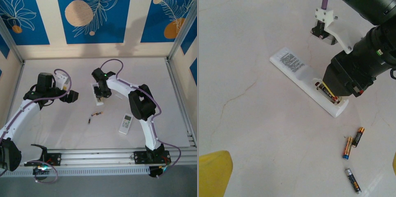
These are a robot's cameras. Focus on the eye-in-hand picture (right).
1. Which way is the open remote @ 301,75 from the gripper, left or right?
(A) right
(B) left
B
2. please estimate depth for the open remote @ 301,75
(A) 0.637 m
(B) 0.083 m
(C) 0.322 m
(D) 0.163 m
C
